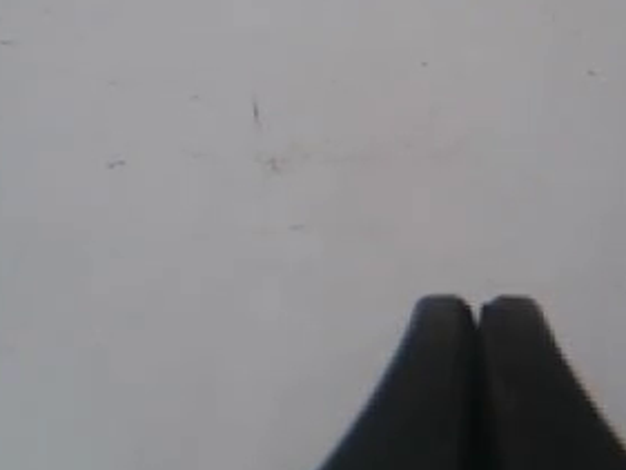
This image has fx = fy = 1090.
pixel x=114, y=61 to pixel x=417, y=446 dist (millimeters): 208
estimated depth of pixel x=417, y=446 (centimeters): 8.8
